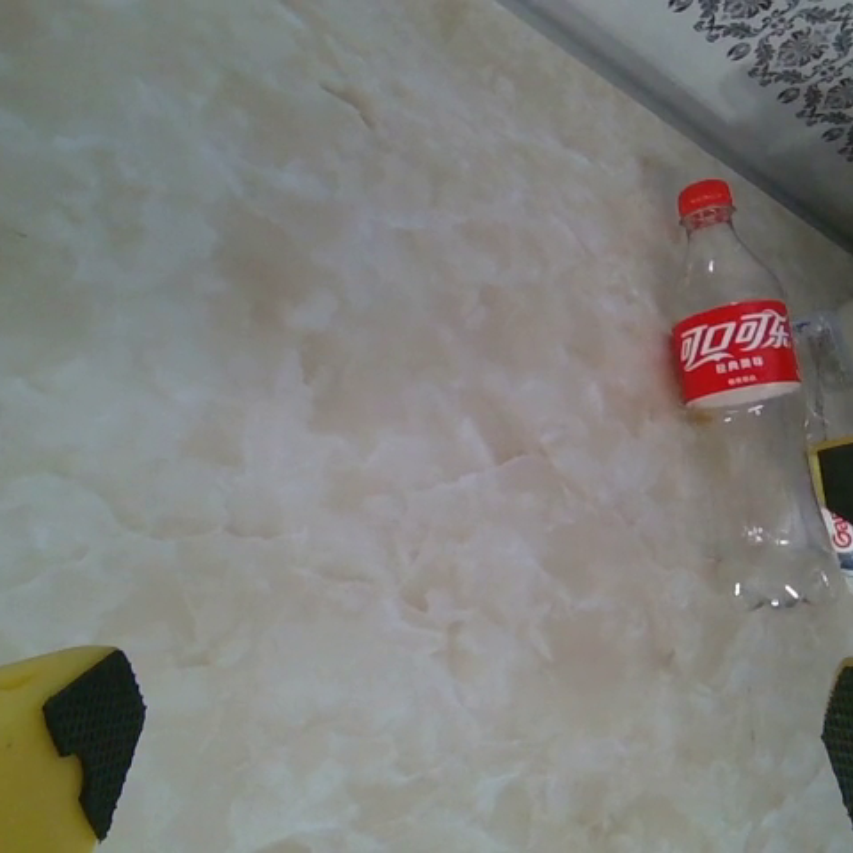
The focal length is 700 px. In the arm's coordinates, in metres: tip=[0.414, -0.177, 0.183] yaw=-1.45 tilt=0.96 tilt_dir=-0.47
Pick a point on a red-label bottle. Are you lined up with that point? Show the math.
Red-label bottle: at (745, 409)
Spot straight below the gripper: (153, 660)
Offset right in the image: about 0.302 m
Offset up in the image: about 0.139 m
Image right, in the arm's axes = (cos(yaw), sin(yaw)) = (cos(-1.45), sin(-1.45)) = (0.121, -0.993)
Image up, in the arm's axes = (-sin(yaw), cos(yaw)) = (0.993, 0.121)
Move = offset right * image right + offset up * image up = 0.302 * (0.121, -0.993) + 0.139 * (0.993, 0.121) = (0.175, -0.283) m
Goal = tip + move = (0.414, -0.177) + (0.175, -0.283) = (0.589, -0.460) m
Distance to move = sqrt(0.175^2 + (-0.283)^2) = 0.333 m
Lined up (within 0.02 m)? 0.333 >= 0.02, so no
